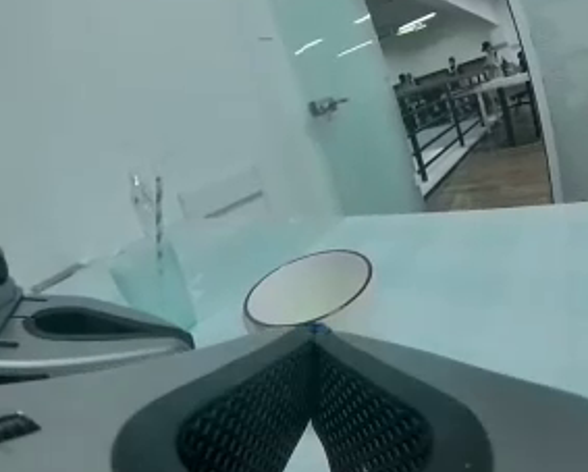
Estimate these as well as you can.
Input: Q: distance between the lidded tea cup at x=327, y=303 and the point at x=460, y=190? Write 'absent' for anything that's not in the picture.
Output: absent
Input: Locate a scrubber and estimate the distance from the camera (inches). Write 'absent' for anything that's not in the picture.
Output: absent
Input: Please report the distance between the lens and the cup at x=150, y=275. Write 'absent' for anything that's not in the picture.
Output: The estimated depth of the cup at x=150, y=275 from the camera is 12.9 inches.
